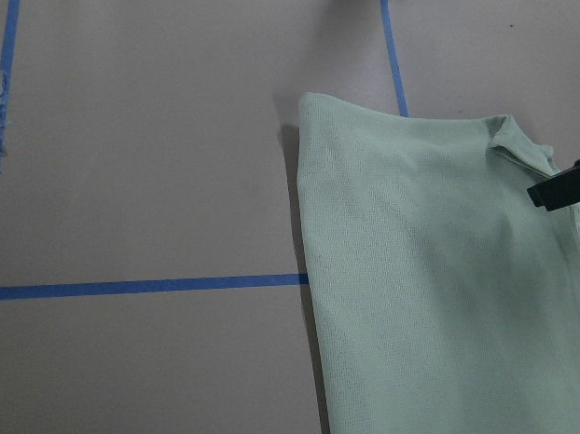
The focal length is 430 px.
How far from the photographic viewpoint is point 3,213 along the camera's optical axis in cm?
35.2

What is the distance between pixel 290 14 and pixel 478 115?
248 millimetres

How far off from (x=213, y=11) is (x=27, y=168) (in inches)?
9.78

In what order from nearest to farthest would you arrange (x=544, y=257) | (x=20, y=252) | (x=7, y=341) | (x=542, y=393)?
(x=7, y=341) → (x=20, y=252) → (x=542, y=393) → (x=544, y=257)

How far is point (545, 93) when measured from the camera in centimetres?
55.2

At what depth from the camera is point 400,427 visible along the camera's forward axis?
369mm

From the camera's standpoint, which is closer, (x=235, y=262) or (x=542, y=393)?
(x=235, y=262)

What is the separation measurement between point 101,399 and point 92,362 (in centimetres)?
2.8

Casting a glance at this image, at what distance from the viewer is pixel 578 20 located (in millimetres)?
616

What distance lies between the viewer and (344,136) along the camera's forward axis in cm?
44.9

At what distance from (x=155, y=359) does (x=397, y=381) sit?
0.682ft

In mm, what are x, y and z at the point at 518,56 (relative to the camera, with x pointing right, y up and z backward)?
(296, 208, -562)

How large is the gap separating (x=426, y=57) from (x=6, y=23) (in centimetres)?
44.5

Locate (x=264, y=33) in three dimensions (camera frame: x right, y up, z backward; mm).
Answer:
(-28, 200, -474)

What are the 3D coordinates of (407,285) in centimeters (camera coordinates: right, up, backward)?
(11.3, -6.6, -41.5)

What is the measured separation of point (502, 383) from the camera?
1.335 ft

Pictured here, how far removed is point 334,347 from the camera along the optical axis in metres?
0.374

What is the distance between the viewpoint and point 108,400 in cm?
32.7

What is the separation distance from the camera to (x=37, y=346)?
0.327 m

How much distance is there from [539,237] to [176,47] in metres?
0.432

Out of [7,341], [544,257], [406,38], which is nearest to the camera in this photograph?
[7,341]

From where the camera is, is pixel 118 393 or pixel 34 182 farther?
pixel 34 182

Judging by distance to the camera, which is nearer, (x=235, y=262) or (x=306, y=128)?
(x=235, y=262)
